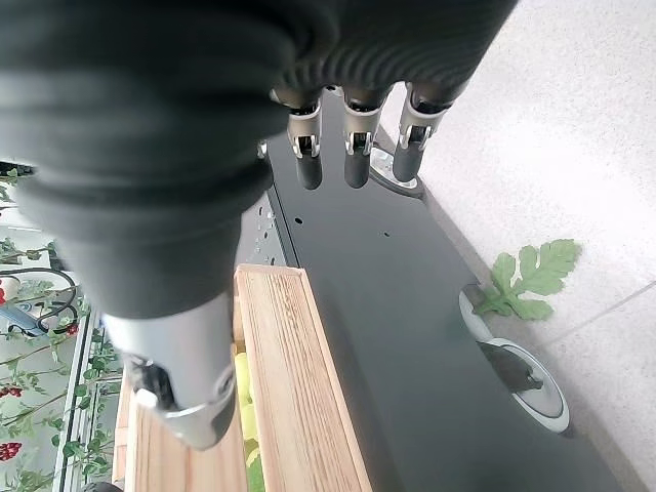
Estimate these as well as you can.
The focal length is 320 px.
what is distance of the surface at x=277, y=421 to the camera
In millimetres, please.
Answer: Approx. 172mm.
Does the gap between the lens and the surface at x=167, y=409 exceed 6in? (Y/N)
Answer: N.
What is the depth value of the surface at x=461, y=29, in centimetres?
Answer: Approx. 7.1cm.
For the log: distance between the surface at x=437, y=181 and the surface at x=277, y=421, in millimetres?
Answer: Approx. 610mm.
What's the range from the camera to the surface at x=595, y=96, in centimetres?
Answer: Approx. 43.5cm.
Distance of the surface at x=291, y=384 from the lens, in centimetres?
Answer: Approx. 19.2cm.
